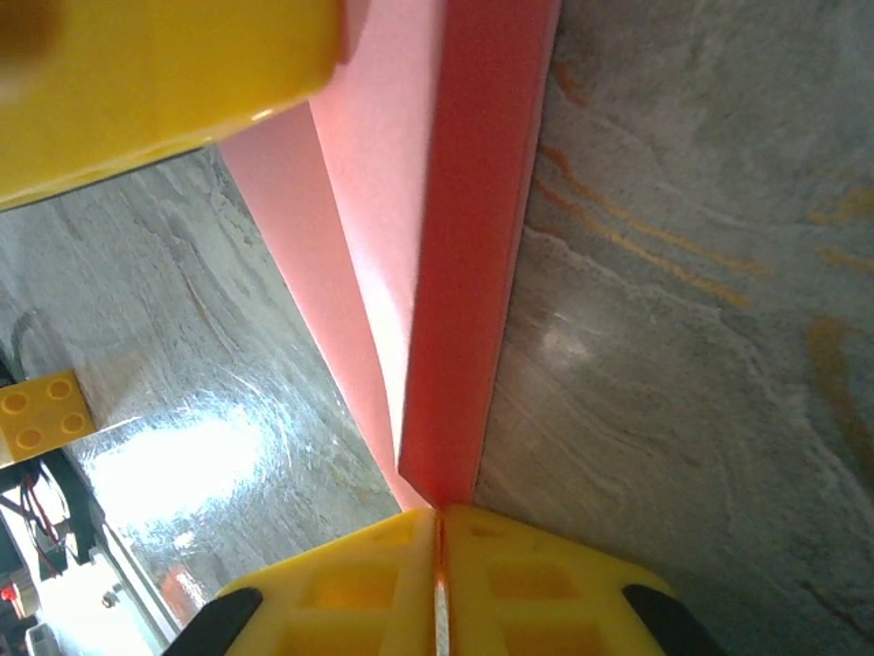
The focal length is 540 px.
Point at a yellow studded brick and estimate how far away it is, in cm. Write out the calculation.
Position in the image: (41, 414)
Endpoints: (26, 381), (48, 450)
Apparent span = sqrt((48 - 26)**2 + (450 - 381)**2) = 72 px
Actual span ~ 3.1 cm
Distance = focal length * actual span / apparent span = 540 * 3.1 / 72 = 23.2 cm
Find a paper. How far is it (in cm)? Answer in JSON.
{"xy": [471, 246], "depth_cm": 7.2}
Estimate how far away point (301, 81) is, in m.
0.06
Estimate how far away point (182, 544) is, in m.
0.20
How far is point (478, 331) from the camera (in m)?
0.08
